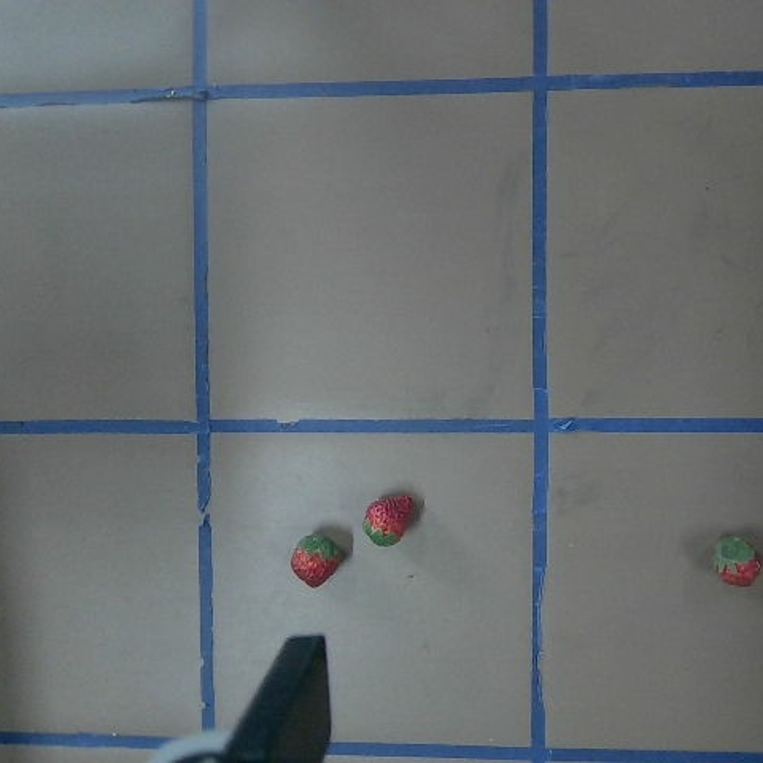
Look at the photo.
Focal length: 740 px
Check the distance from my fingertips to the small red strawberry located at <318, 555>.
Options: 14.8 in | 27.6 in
14.8 in
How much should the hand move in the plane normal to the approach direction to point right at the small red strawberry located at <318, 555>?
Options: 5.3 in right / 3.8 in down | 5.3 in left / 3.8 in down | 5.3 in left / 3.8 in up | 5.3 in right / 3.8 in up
5.3 in left / 3.8 in down
